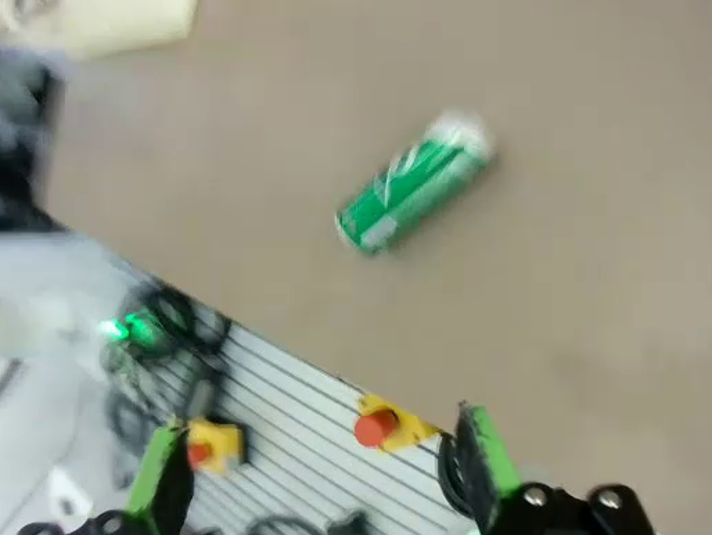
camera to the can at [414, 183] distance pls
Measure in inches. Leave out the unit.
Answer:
14.8
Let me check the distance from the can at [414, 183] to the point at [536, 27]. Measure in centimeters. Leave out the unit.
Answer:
17.1
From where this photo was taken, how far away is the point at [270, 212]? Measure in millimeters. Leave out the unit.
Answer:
513
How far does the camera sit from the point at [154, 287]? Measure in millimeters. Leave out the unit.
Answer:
786
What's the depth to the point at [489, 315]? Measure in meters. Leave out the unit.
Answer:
0.395
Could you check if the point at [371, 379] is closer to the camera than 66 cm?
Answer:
yes
